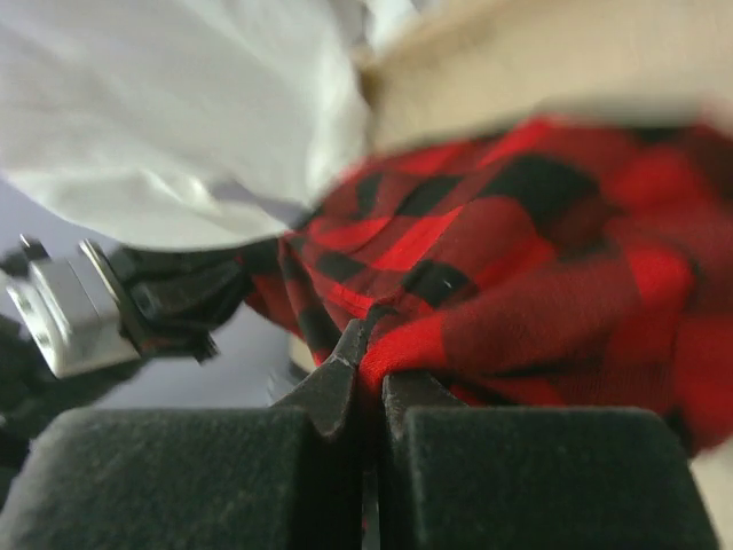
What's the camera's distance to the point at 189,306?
About 28.2 cm

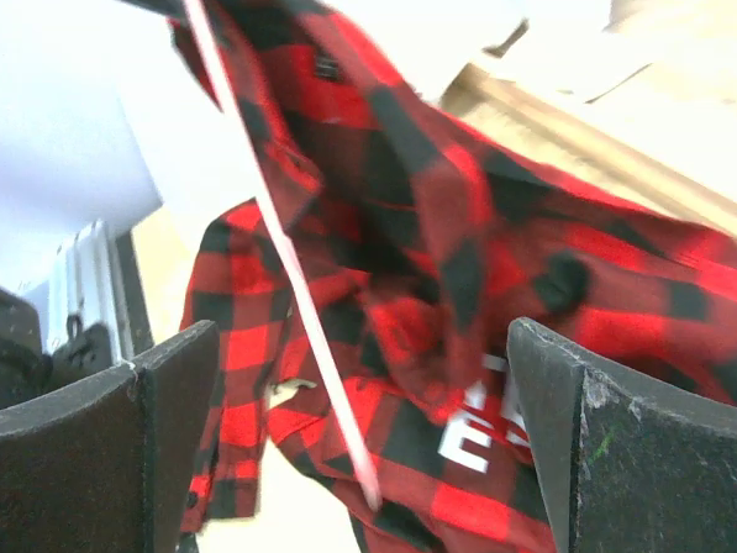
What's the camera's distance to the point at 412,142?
About 18.9 cm

